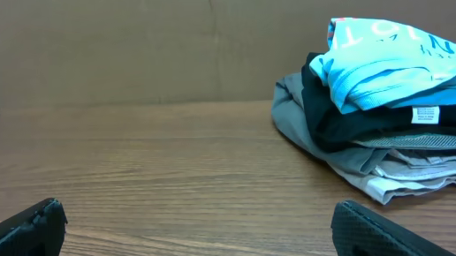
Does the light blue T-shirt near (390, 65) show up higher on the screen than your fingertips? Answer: Yes.
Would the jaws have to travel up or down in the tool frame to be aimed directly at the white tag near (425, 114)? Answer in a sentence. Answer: In the tool frame, the vertical direction toward the white tag near (425, 114) is down.
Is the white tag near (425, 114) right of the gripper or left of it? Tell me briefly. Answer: Right, judging by the image.
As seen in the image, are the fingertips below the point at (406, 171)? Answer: Yes.
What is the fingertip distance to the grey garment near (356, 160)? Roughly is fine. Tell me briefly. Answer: My estimate: 30 centimetres.
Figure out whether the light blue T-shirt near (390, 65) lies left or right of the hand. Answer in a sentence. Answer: That's right.
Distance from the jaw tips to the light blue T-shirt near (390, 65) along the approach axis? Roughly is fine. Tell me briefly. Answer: Roughly 24 centimetres.
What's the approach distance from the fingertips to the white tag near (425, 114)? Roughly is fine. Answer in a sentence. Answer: The white tag near (425, 114) is 20 centimetres ahead.
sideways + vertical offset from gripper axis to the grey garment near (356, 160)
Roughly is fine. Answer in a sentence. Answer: It's 18 centimetres right and 12 centimetres down in the gripper's frame.
